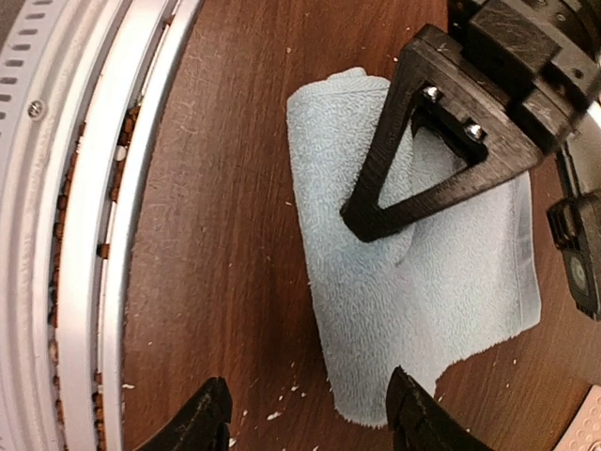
Of the spot at pixel (514, 57) and the spot at pixel (288, 234), which sits deeper in the scene?
=> spot at pixel (288, 234)
The spot at pixel (210, 71): more than 30 cm from the lens or not? (Y/N)
=> N
Please tell me the depth of the spot at pixel (554, 212) as seen from the camera. (Unit: centimeters) Number only.
=> 11.3
Between the spot at pixel (426, 99) and the spot at pixel (332, 209), which is at greater depth?
=> spot at pixel (332, 209)
What is the depth value of the spot at pixel (102, 170) in centimeters? Number only.
=> 13.9
The spot at pixel (332, 209) and the spot at pixel (288, 234): distance in centimeters? Number only.
=> 3.5
Between the spot at pixel (514, 57) and the spot at pixel (102, 170), what's the distance in centimeters? Number only.
=> 18.1
How far apart, point to point, are the spot at pixel (426, 99) and the spot at pixel (554, 212) in centimeters? Number only.
=> 7.9
